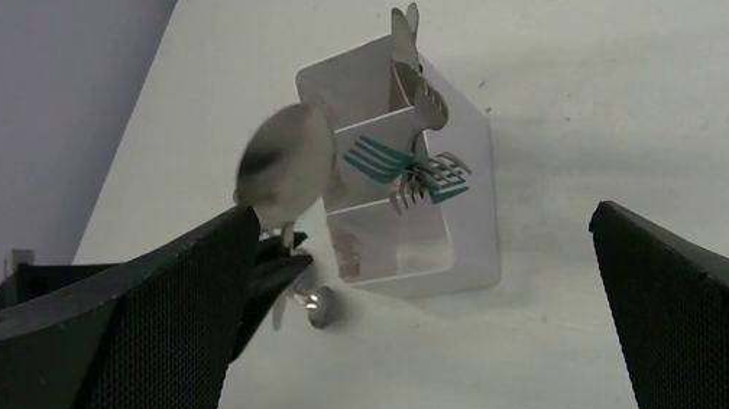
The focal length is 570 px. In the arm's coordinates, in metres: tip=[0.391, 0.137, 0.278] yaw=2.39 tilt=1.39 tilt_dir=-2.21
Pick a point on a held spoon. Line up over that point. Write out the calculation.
Held spoon: at (287, 164)
Spot straight below the gripper: (656, 335)
Error right in the image ≈ -0.074 m
Error up in the image ≈ 0.036 m
Image right, in the arm's axes = (cos(yaw), sin(yaw)) = (cos(2.39), sin(2.39)) = (-0.731, 0.683)
Image up, in the arm's axes = (-sin(yaw), cos(yaw)) = (-0.683, -0.731)
Move = error right × image right + error up × image up = -0.074 × (-0.731, 0.683) + 0.036 × (-0.683, -0.731) = (0.030, -0.077) m
Target = tip + move = (0.391, 0.137) + (0.030, -0.077) = (0.421, 0.060) m
Distance to move = √(0.030² + (-0.077)²) = 0.083 m
Already lined up (within 0.02 m)? 0.083 ≥ 0.02, so no
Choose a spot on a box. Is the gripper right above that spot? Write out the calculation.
Box: at (463, 214)
Spot straight below the gripper: (656, 335)
Error right in the image ≈ -0.101 m
Error up in the image ≈ 0.081 m
Image right, in the arm's axes = (cos(yaw), sin(yaw)) = (cos(2.39), sin(2.39)) = (-0.731, 0.683)
Image up, in the arm's axes = (-sin(yaw), cos(yaw)) = (-0.683, -0.731)
Move = error right × image right + error up × image up = -0.101 × (-0.731, 0.683) + 0.081 × (-0.683, -0.731) = (0.019, -0.128) m
Target = tip + move = (0.391, 0.137) + (0.019, -0.128) = (0.410, 0.009) m
Distance to move = √(0.019² + (-0.128)²) = 0.129 m
Lined up (within 0.02 m)? 0.129 ≥ 0.02, so no
